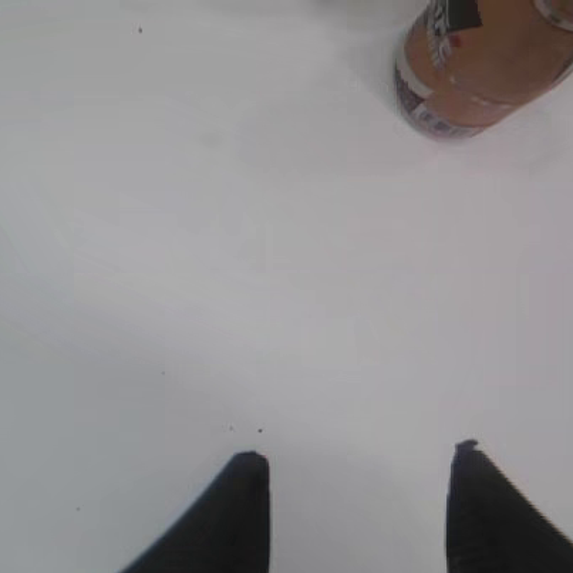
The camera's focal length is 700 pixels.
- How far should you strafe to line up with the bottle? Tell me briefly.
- Approximately 4.3 cm right.
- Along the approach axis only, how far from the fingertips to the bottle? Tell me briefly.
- Around 16.8 cm forward.
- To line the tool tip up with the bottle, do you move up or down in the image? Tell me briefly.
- Direction: up.
